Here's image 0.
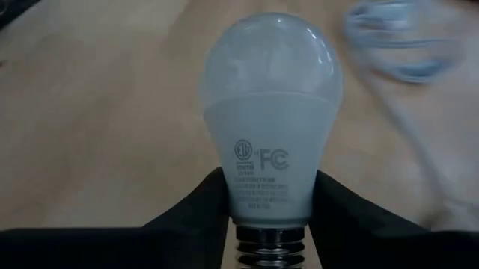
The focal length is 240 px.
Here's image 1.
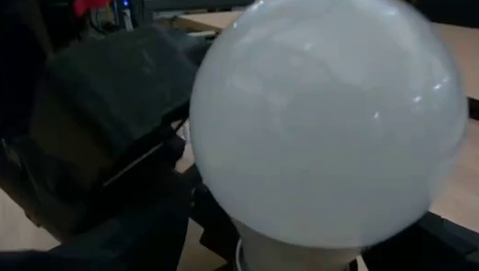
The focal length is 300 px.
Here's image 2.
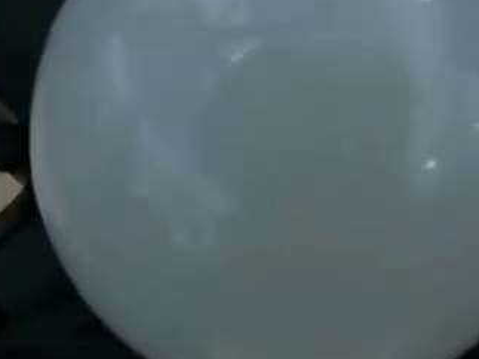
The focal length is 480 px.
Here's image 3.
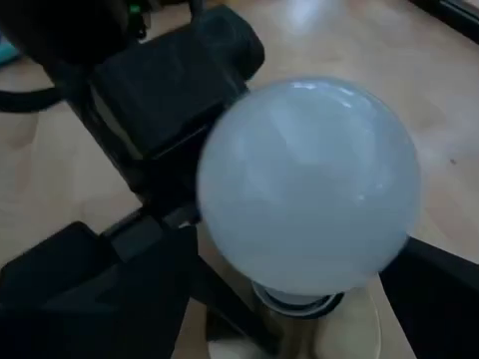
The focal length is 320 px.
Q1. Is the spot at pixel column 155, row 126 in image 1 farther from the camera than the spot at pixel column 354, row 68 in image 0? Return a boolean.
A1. false

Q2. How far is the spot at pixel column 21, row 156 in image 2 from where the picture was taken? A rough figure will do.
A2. 4 in

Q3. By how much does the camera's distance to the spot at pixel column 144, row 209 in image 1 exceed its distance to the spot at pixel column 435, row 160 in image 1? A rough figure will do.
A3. 1 in

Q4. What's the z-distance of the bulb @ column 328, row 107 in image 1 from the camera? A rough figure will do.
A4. 2 in

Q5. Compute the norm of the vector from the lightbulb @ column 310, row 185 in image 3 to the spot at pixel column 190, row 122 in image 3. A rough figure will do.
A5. 2 in

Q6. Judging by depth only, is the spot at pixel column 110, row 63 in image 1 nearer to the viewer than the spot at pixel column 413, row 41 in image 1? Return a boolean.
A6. false

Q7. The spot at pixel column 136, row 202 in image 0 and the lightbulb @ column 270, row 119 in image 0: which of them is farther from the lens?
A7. the spot at pixel column 136, row 202 in image 0

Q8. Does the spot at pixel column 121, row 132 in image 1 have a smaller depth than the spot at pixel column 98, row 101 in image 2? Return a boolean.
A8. false

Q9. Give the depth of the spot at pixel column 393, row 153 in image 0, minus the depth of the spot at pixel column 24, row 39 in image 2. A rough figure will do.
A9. 5 in

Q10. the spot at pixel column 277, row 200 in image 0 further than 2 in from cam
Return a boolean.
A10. true

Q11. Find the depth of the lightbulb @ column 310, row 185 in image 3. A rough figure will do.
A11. 3 in

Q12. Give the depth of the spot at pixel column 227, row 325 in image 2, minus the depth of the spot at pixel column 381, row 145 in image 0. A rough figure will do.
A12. -6 in

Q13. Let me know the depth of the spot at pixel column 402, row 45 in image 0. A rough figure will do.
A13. 12 in

